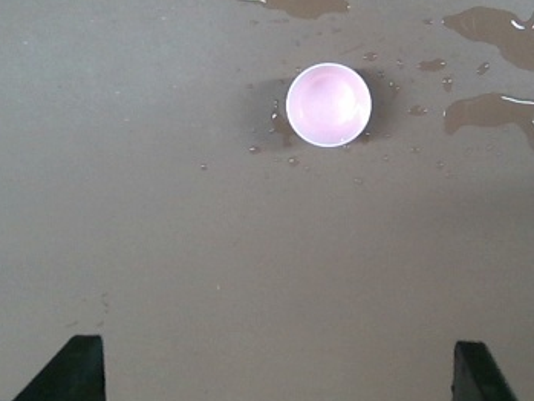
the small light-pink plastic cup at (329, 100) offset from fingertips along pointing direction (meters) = 0.408
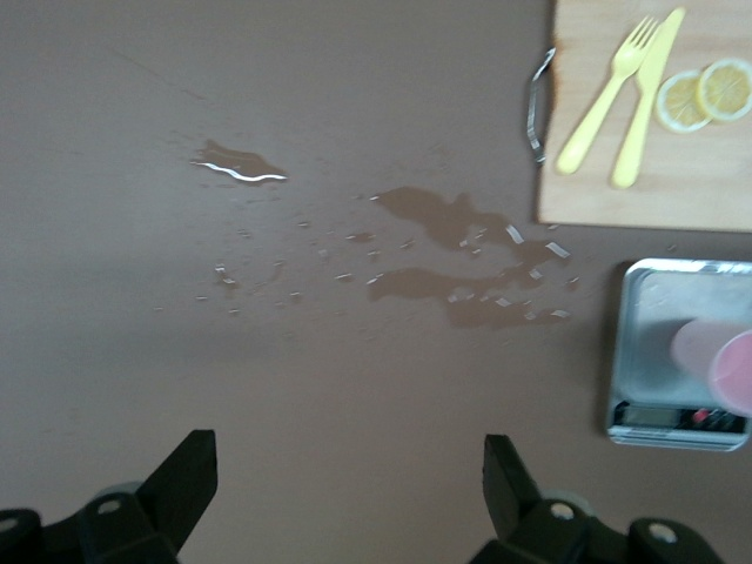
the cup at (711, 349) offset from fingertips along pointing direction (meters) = 0.226
